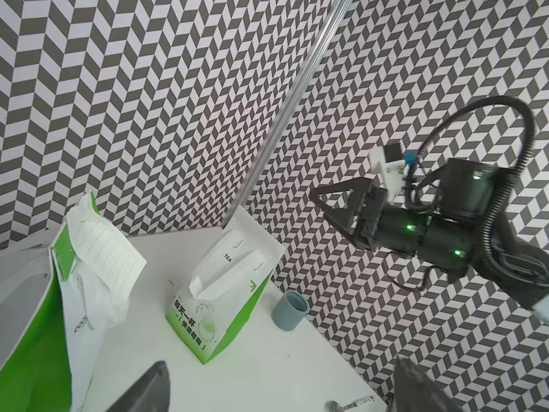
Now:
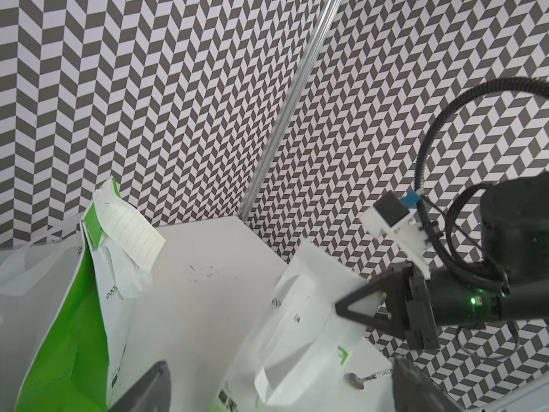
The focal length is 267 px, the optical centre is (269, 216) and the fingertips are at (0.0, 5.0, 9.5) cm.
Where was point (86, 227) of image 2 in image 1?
[56, 254]
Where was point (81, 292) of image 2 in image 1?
[44, 324]
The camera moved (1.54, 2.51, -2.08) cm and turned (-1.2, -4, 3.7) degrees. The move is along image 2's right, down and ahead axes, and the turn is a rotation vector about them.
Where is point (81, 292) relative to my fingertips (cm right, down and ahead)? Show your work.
In image 1: (44, 324)
Lens distortion: small
With the camera's turn undone = (44, 324) rotated by (1.2, 4, -3.7) degrees = (82, 325)
Parallax in y = 325 - 292 = 33 px
Pixels from centre = 325 - 216 = 109 px
Depth = (focal length * move down - pixels from centre * move ahead) / parallax = (267 * 2.51 - 109 * (-2.08)) / 33 = (670.17 - (-226.72)) / 33 = 896.89 / 33 = 27.2 cm
Right of the camera ~ -19.3 cm
Down from the camera ~ 7.3 cm
From the fingertips = (right, down, depth) - fingertips = (-19.3, 7.3, 27.2) - (0.0, 5.0, 9.5) = (-19.3, 2.3, 17.7) cm
If I closed now, would that point be between the fingertips? no
